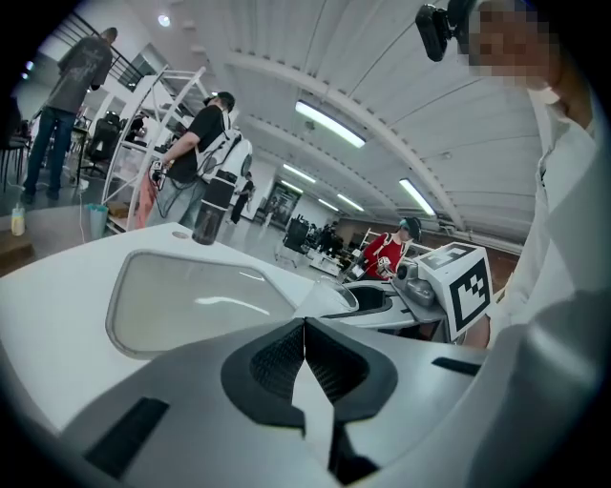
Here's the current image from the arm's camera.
deeper of the surface at x=339, y=133 and the surface at x=401, y=192 = the surface at x=401, y=192
camera-to-surface at x=340, y=212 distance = 4.77 m
the surface at x=195, y=297 camera depth = 0.22 m
distance camera to the surface at x=387, y=229 = 4.41 m
